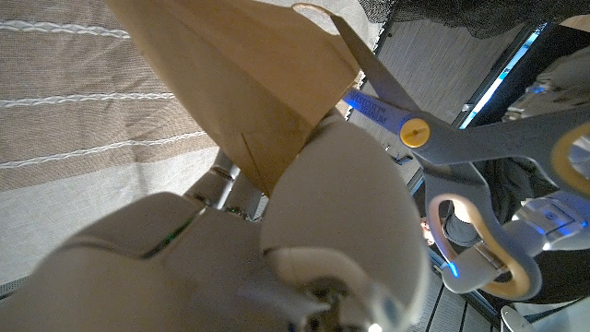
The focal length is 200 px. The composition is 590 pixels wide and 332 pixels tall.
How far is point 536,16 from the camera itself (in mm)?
300

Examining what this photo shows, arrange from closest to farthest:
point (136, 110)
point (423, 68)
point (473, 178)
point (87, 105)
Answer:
point (473, 178) → point (87, 105) → point (136, 110) → point (423, 68)

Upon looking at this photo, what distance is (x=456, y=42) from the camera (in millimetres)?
1446

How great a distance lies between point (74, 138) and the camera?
421 mm

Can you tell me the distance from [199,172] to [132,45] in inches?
13.76

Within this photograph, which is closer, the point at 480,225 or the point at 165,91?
the point at 480,225

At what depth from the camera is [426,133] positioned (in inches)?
4.36

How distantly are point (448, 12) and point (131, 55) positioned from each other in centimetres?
59.2

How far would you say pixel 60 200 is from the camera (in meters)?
0.47

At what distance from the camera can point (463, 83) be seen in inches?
58.48

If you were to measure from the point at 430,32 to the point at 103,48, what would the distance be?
6.186ft

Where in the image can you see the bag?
(241, 74)

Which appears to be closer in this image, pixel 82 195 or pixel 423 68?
pixel 82 195

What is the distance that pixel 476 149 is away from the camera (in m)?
0.11

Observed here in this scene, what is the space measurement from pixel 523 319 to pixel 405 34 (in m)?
2.05

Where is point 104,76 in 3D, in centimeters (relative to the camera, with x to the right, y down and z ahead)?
(-37.8, -17.5, 39.9)

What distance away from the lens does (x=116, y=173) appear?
0.51m

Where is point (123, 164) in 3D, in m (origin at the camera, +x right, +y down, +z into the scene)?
(-0.431, -0.020, 0.506)
